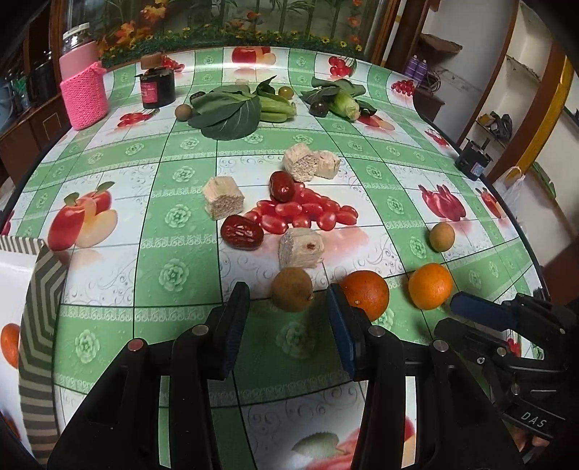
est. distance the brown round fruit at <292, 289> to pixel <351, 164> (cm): 16.9
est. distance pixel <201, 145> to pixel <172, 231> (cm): 11.2
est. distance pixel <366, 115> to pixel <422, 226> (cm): 25.0
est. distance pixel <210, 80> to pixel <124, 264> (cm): 39.1
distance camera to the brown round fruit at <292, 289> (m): 0.114
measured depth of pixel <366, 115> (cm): 33.6
